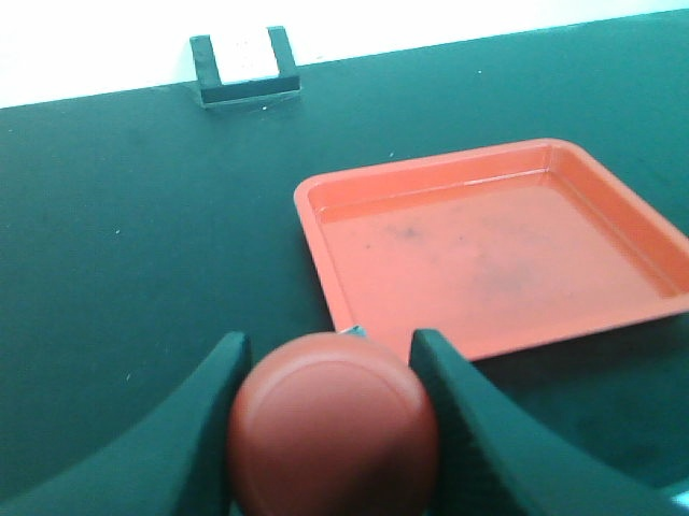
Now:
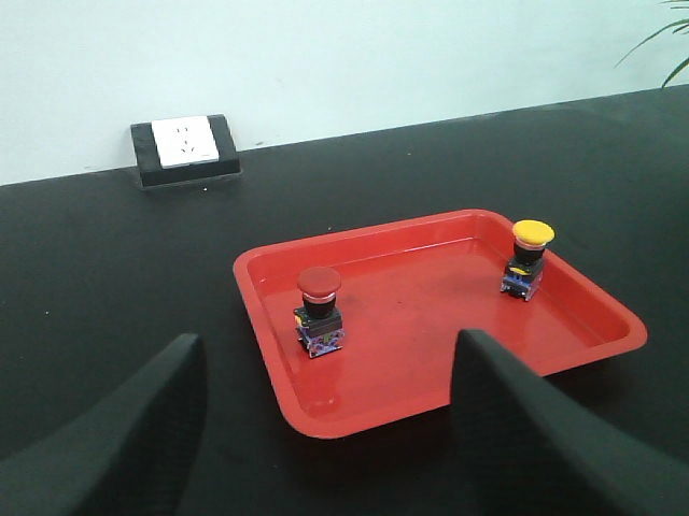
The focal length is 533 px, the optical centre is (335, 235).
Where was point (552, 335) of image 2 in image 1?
[622, 281]
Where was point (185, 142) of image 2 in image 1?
[245, 57]
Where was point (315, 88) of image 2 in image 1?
out of view
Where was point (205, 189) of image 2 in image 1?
[264, 108]
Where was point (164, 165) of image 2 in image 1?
[223, 81]
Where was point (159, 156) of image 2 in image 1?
[219, 71]
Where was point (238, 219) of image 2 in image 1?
[298, 142]
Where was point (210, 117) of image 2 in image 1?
[270, 29]
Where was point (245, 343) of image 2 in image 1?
[306, 273]
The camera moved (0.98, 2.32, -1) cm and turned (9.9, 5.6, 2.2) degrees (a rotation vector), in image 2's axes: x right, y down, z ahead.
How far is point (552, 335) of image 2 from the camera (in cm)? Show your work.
In image 1: (622, 281)
Lens distortion: small
With the camera's turn undone = (622, 281) rotated by (-9.9, -5.6, -2.2) degrees = (568, 362)
Parallax in y = 362 - 335 = 27 px
Pixels from centre = 362 - 235 = 127 px
Depth = (focal length · move down - pixels from centre · move ahead) / parallax = (533 · 2.32 - 127 · (-1)) / 27 = (1236.56 - (-127)) / 27 = 1363.56 / 27 = 50.5 cm
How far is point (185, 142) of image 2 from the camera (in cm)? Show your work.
In image 1: (245, 57)
Lens distortion: small
With the camera's turn undone = (245, 57) rotated by (-9.9, -5.6, -2.2) degrees = (190, 156)
Parallax in y = 156 - 142 = 14 px
Pixels from centre = 156 - 235 = -79 px
Depth = (focal length · move down - pixels from centre · move ahead) / parallax = (533 · 2.32 - (-79) · (-1)) / 14 = (1236.56 - 79) / 14 = 1157.56 / 14 = 82.7 cm
